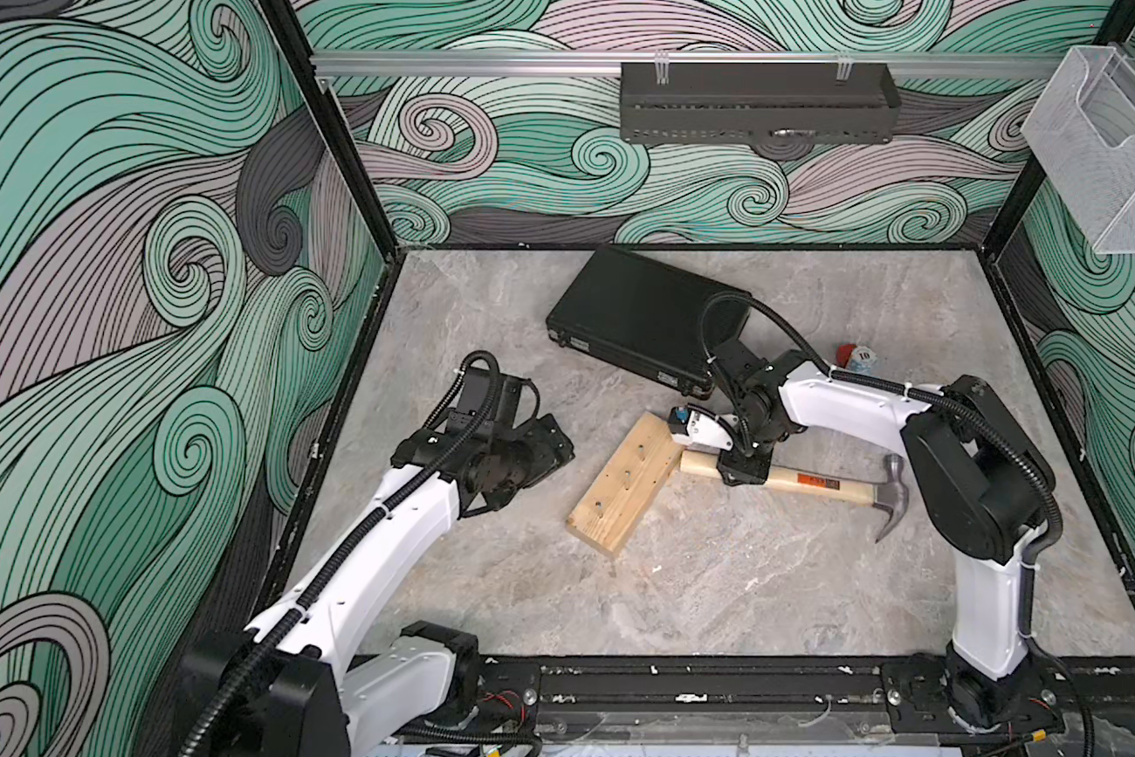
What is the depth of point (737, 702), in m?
0.758
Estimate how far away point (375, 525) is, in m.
0.508
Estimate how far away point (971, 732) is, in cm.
71.9
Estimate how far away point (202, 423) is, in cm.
78.3
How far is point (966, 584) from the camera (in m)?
0.592
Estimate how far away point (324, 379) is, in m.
1.054
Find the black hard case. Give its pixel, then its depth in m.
(632, 310), 1.296 m
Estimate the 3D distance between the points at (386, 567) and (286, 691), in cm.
10.4
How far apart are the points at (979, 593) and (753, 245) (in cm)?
80.2
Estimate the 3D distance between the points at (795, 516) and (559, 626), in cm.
34.9
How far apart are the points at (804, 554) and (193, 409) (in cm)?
79.5
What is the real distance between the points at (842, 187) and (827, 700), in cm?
82.5
